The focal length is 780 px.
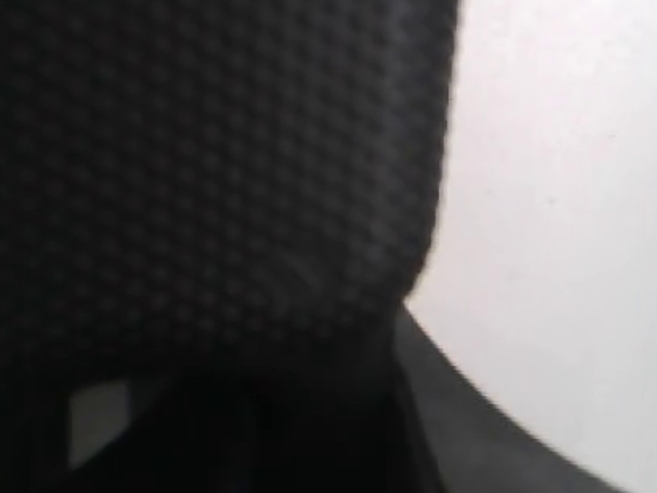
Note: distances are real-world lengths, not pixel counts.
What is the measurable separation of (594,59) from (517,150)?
0.060 ft

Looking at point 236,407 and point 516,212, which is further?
point 516,212

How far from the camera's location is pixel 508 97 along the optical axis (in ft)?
0.403

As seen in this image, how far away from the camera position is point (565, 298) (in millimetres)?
136

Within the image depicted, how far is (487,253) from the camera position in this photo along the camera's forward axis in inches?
5.14

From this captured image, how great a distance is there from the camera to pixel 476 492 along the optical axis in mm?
68

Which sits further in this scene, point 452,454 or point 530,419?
point 530,419

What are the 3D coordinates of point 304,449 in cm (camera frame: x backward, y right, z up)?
(-7.8, -0.2, -2.0)

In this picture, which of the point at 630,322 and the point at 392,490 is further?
the point at 630,322

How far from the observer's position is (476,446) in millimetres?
78

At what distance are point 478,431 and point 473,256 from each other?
0.052 m

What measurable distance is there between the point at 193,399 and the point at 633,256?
8.3 centimetres

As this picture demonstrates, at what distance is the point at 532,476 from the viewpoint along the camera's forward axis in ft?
0.239

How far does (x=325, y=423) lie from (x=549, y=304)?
0.064 metres

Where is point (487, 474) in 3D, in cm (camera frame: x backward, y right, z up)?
(-7.1, 1.4, -2.0)

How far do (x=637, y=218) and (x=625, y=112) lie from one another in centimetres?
1.9

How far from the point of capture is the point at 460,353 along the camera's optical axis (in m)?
0.136

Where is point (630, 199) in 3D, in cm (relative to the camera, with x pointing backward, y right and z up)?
(-13.2, 5.0, 0.8)

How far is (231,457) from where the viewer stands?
0.075m

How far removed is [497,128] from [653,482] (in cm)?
7.5

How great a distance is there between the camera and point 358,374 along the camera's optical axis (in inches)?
3.57
